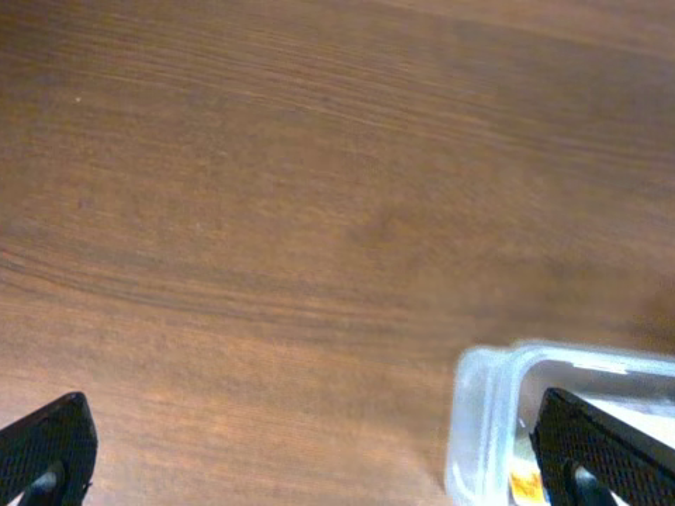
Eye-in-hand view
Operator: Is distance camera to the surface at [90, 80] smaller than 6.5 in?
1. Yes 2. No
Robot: 2
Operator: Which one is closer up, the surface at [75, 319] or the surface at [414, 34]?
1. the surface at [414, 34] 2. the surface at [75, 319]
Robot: 2
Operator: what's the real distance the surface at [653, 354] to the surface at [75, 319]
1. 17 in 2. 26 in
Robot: 1
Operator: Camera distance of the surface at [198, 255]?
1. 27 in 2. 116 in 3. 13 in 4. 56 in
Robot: 3
